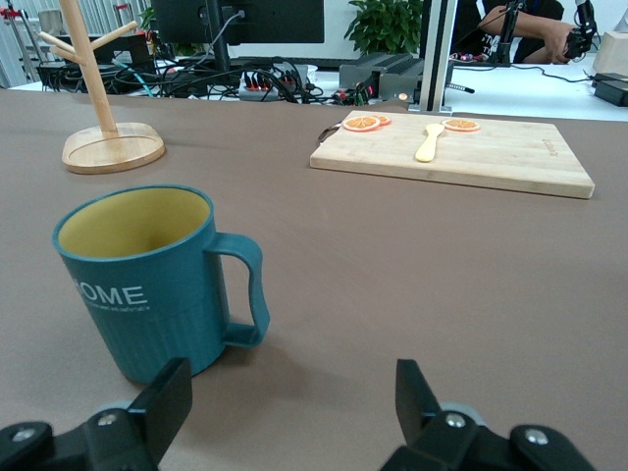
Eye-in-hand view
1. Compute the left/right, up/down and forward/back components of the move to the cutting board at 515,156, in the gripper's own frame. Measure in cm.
It's 26.4 centimeters to the right, 14.0 centimeters up and 33.4 centimeters forward.
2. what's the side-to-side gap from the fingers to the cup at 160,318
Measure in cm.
7.2 centimeters to the left, roughly.
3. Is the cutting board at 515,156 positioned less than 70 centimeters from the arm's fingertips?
yes
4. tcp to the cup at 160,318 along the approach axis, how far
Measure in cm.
Around 3.7 centimeters to go.
